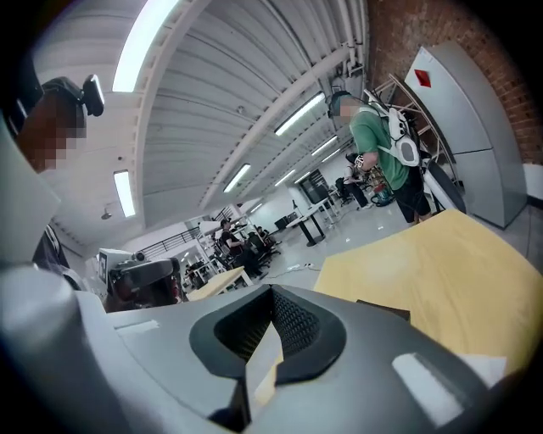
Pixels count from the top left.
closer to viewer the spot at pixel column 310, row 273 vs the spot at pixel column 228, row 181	The spot at pixel column 310, row 273.
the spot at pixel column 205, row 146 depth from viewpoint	2.01 m.
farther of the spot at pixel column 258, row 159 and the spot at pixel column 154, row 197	The spot at pixel column 258, row 159.
